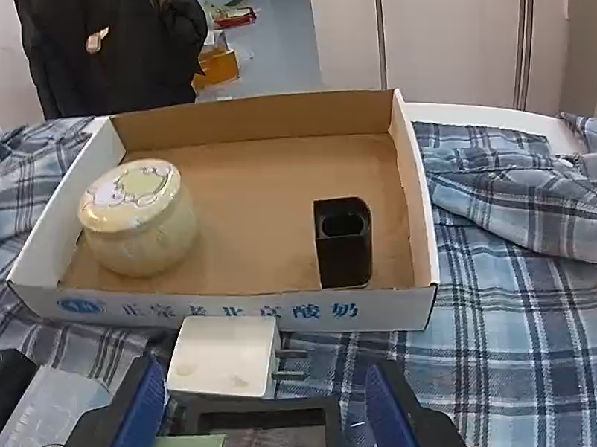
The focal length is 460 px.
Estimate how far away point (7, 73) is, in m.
1.696
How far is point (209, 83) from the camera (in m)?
2.222
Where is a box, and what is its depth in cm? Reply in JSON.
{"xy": [255, 161], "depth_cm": 34.4}
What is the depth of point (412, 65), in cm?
150.6
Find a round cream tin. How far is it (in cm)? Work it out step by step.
Position in the image: (135, 212)
Opposite edges: (87, 241), (189, 197)
Size in the image = √((189 - 87)² + (241 - 197)²) = 111 px
Actual size ≈ 6.7 cm
Depth = focal length × actual size / size in the image = 460 × 6.7 / 111 = 27.8 cm
